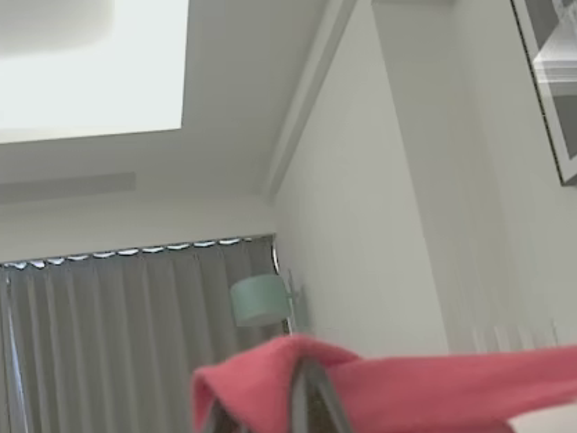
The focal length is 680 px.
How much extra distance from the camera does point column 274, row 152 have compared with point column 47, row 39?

approx. 0.89 meters

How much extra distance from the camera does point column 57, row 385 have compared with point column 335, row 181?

approx. 0.69 meters

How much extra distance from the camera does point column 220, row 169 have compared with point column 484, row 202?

approx. 1.64 meters

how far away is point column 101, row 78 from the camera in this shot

approx. 3.01 meters

